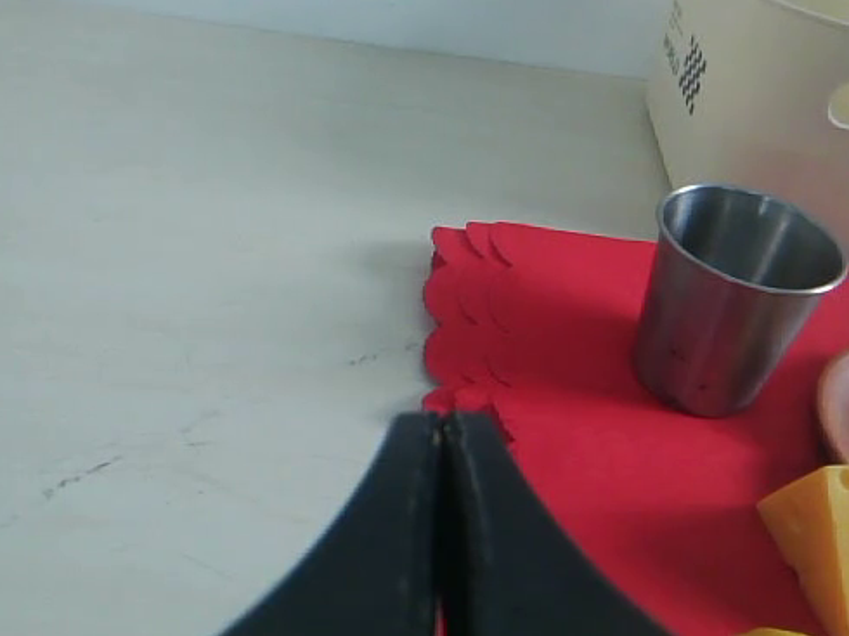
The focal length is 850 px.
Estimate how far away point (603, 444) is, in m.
0.34
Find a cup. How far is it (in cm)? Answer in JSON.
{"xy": [737, 298], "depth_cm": 31.9}
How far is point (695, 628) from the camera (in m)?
0.28
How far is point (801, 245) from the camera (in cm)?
35.5
